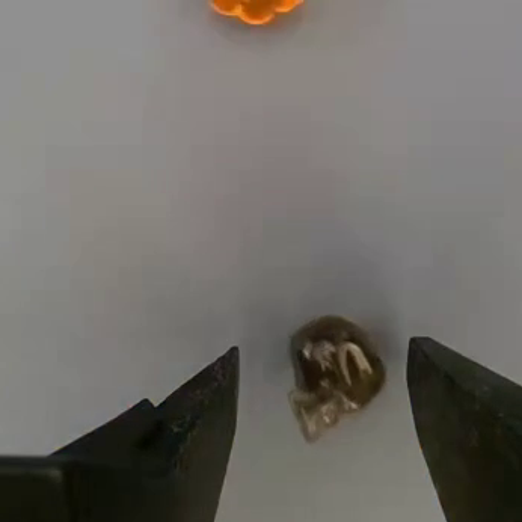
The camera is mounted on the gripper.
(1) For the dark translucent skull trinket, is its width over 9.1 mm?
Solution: Yes
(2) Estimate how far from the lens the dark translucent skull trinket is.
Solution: 103 mm
